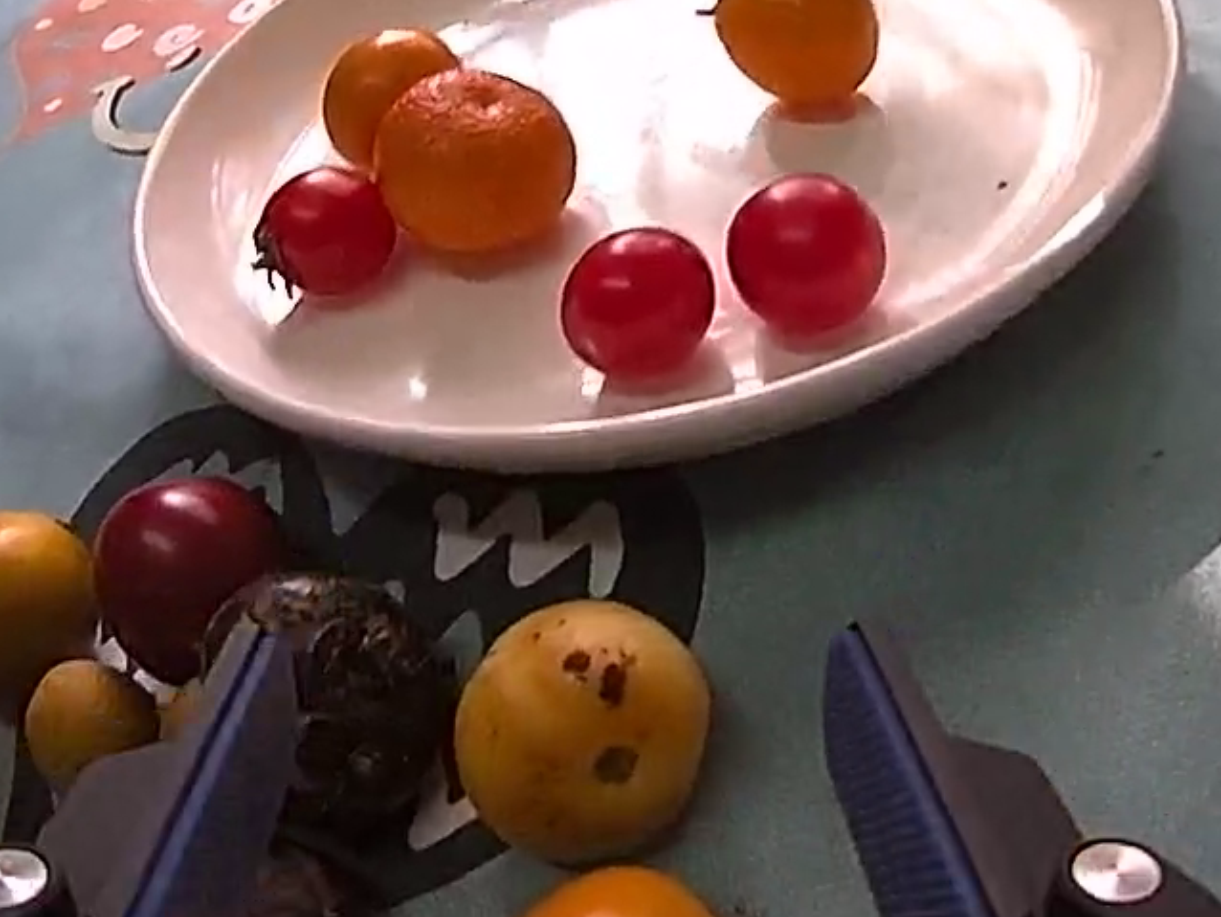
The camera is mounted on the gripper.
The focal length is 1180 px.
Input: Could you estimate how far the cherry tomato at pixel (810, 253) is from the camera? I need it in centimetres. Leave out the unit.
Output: 20.9
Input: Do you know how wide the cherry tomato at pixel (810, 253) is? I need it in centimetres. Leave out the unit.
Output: 2.8
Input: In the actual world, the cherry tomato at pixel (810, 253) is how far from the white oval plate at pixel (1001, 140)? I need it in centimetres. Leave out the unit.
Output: 7.7
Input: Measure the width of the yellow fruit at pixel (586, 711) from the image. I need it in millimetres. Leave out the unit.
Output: 36
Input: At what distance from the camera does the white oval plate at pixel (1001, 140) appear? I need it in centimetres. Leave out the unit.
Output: 25.3
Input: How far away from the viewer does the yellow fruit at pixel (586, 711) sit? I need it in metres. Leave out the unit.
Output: 0.157
